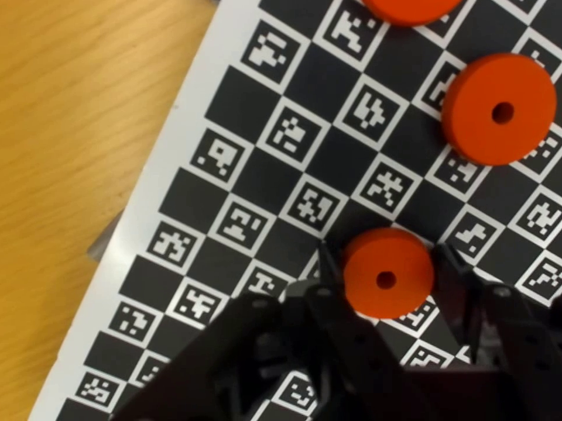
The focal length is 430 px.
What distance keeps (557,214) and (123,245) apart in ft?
0.55

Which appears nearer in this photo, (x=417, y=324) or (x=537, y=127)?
(x=537, y=127)

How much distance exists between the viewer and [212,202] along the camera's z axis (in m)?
0.16

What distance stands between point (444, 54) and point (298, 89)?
0.165ft

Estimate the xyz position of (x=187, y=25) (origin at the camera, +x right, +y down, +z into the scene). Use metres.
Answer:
(-0.034, -0.068, 0.160)

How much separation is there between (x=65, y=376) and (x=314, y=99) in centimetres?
15.7

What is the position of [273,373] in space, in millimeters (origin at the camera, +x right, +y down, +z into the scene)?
(-2, 45, 118)

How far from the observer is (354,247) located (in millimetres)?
158

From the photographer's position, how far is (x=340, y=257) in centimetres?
15.2

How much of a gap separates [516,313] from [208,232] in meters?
0.11

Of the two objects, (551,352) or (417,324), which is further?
(417,324)

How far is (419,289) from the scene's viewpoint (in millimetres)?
159

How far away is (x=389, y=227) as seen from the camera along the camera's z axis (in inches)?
6.42

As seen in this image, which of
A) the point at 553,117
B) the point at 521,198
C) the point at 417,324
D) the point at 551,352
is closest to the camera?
the point at 551,352

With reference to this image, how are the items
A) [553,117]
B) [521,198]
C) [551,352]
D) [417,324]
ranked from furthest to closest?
[417,324] → [521,198] → [553,117] → [551,352]

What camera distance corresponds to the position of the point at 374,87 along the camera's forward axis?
0.14m

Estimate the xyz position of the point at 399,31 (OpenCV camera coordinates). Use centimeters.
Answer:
(3.9, -5.9, 13.9)

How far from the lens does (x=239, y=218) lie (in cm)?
16.4

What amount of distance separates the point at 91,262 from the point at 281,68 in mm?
120

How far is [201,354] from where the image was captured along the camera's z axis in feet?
0.32

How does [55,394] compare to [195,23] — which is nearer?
[195,23]

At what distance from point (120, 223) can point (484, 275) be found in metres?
0.14

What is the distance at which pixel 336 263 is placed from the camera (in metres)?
0.14
